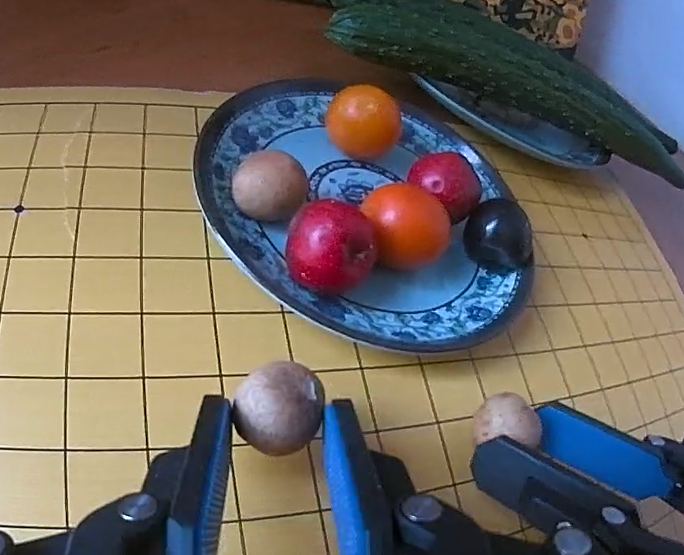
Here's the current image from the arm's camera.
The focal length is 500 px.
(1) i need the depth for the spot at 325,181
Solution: 210 mm
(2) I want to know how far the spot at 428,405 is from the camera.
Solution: 167 mm
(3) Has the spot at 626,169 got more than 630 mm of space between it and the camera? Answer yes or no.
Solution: no
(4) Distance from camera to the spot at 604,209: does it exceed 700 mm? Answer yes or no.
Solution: no
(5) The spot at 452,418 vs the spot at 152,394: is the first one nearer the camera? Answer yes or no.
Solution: no
